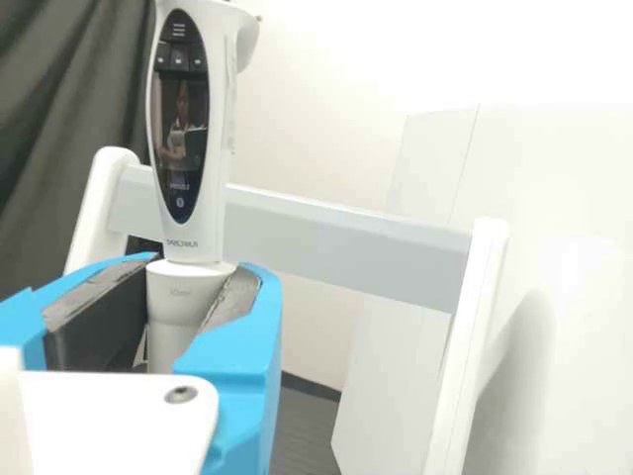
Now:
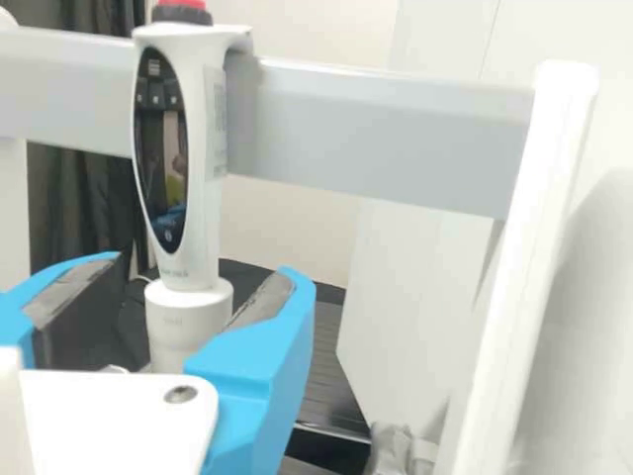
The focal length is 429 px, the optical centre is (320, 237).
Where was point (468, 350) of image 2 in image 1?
[430, 412]
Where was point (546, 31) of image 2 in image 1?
[492, 193]
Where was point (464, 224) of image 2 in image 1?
[440, 324]
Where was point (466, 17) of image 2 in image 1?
[443, 175]
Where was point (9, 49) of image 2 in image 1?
[135, 177]
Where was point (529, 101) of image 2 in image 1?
[468, 240]
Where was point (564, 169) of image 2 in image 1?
[489, 285]
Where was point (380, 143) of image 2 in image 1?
[374, 258]
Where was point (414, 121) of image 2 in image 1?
[396, 246]
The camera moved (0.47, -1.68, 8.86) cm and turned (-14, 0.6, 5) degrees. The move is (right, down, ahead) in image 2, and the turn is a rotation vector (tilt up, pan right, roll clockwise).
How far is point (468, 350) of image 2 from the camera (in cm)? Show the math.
In image 1: (430, 412)
Lens distortion: small
Corrected for the turn = (430, 412) rotated by (14, -0.6, -5) degrees = (428, 289)
Parallax in y = 289 - 350 = -61 px
Pixels from centre = 289 - 237 = 52 px
Depth = (focal length · move down - pixels from centre · move ahead) / parallax = (429 · (-1.68) - 52 · 8.86) / (-61) = (-720.72 - 460.72) / (-61) = -1181.44 / (-61) = 19.4 cm
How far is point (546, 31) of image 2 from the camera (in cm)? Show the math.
In image 1: (492, 193)
Lens distortion: small
Corrected for the turn = (492, 193) rotated by (14, -0.6, -5) degrees = (488, 67)
Parallax in x = 488 - 546 = -58 px
Pixels from centre = 488 - 320 = 168 px
Depth = (focal length · move right - pixels from centre · move ahead) / parallax = (429 · 0.47 - 168 · 8.86) / (-58) = (201.63 - 1488.48) / (-58) = -1286.85 / (-58) = 22.2 cm
